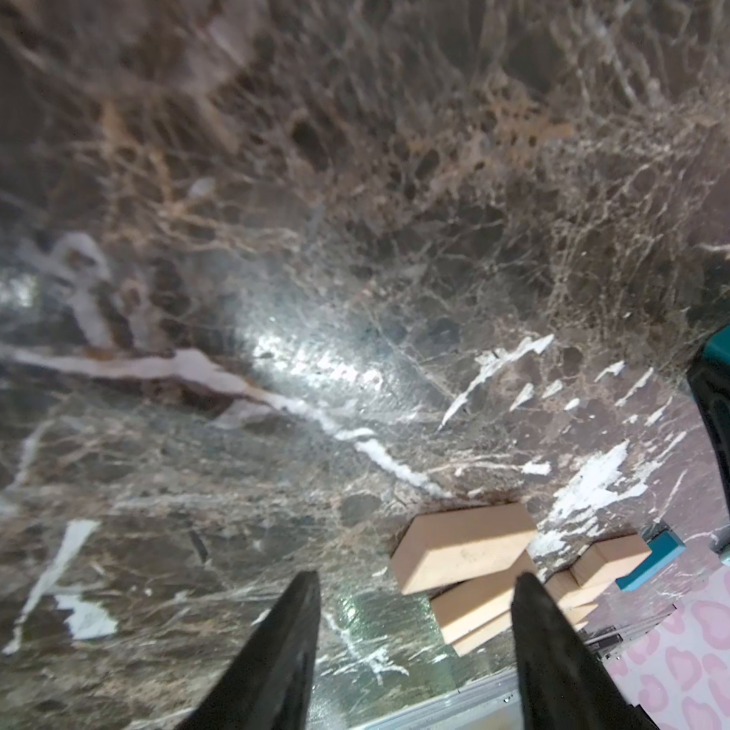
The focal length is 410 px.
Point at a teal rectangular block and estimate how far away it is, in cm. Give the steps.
Location: (667, 545)
Edge pixels: (620, 587), (677, 536)
Apparent size = √((677 − 620)² + (587 − 536)²) = 76 px
Physical size ≈ 6.1 cm
Depth = focal length × physical size / apparent size = 410 × 6.1 / 76 = 32.9 cm
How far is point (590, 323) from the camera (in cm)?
13.0
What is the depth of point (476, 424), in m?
0.138
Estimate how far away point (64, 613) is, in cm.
11.3
